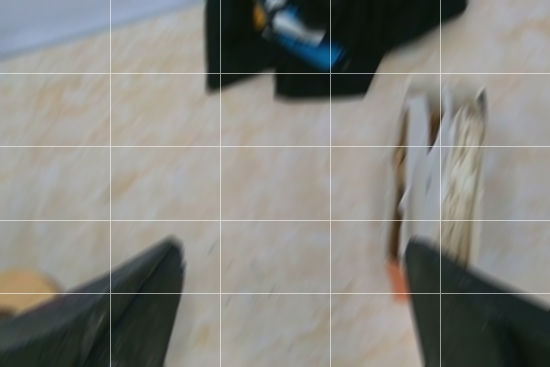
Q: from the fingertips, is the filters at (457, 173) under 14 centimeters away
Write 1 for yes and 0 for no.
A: 0
